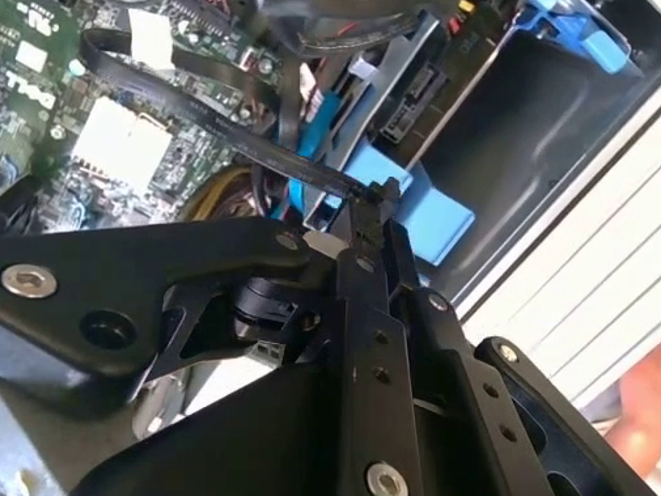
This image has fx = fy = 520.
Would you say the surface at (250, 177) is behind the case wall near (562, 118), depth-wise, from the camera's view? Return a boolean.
true

